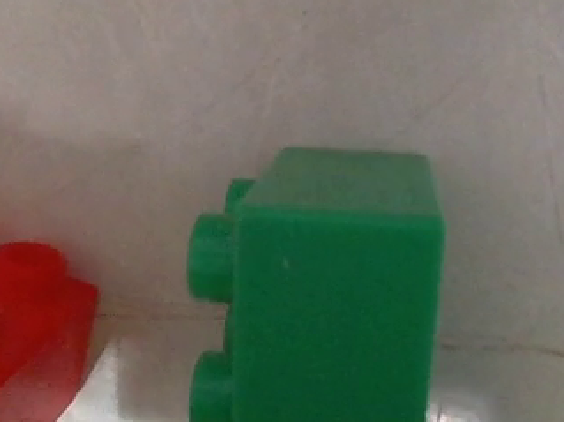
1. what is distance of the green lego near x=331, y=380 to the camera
0.066 m
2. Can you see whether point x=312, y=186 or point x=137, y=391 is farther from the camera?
Point x=137, y=391
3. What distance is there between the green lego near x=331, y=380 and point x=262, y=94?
0.041 m
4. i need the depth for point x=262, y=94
0.091 m
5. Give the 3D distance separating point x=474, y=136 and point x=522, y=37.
0.013 m
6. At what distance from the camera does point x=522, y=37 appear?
0.085 m
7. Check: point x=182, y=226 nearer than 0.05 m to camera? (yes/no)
No
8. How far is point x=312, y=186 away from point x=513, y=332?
0.042 m
